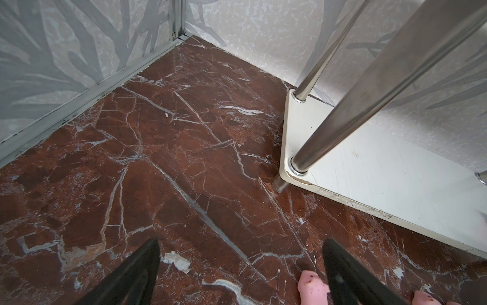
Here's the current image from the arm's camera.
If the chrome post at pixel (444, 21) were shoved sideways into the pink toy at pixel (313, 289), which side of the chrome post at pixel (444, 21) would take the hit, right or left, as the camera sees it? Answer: left
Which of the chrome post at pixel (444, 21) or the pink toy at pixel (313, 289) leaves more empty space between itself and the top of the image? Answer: the pink toy
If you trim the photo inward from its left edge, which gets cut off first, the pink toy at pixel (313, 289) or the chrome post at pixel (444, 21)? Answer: the pink toy
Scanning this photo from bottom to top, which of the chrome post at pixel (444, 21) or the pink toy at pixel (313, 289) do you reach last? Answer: the chrome post
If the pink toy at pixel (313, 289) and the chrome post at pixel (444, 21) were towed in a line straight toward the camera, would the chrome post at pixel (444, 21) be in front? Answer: yes
